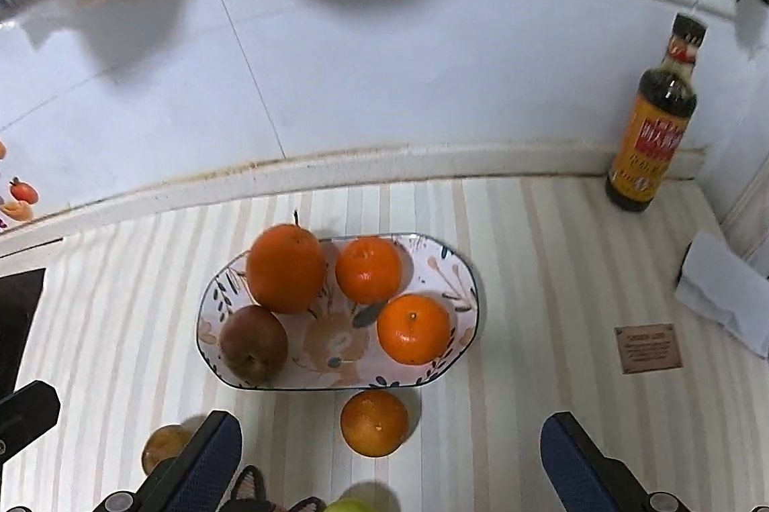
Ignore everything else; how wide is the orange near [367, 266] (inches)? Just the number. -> 2.4
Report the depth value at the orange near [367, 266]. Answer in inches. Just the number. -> 14.6
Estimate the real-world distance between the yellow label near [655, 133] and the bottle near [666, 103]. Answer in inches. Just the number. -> 1.5
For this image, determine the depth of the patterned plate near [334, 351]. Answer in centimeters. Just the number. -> 38.8
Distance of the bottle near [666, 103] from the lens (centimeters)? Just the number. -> 29.5
